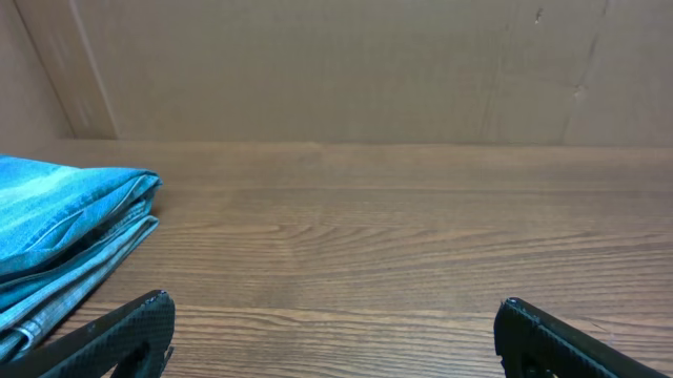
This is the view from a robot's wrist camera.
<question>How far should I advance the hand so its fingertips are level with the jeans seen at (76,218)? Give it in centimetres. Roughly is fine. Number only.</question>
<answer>18</answer>
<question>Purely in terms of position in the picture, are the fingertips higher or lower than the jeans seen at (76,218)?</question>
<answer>lower</answer>
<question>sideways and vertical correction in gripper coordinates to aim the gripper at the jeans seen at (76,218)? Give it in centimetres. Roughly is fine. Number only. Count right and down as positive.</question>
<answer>(-23, 8)</answer>
